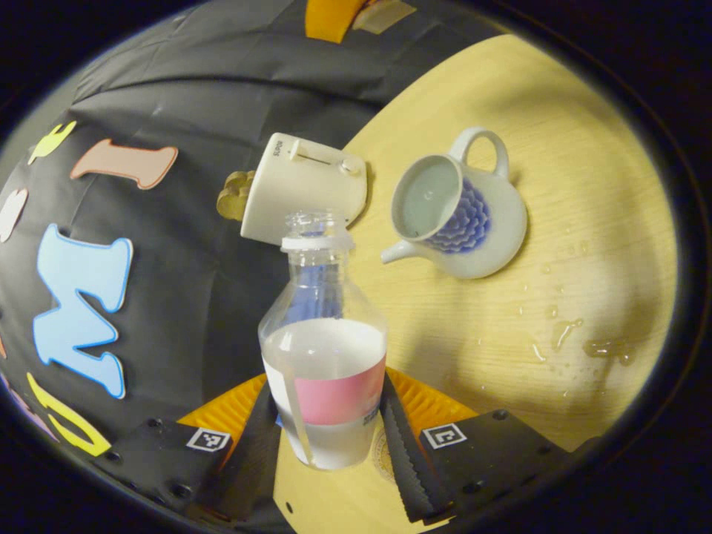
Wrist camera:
(1) Straight-line distance, pixel column 238, row 242 to pixel column 209, row 179 in inches? Answer in a sentence.
Solution: Taking depth into account, pixel column 238, row 242 and pixel column 209, row 179 are 6.9 inches apart.
(2) Estimate the camera's range to pixel column 331, row 382. Answer in inches. Answer in a sentence.
Solution: Relative to the camera, pixel column 331, row 382 sits at a depth of 3.4 inches.
(3) How far does the camera sit from pixel column 238, row 242 in inches? Answer in a sentence.
Solution: Judging by eye, pixel column 238, row 242 is 16.8 inches from the camera.
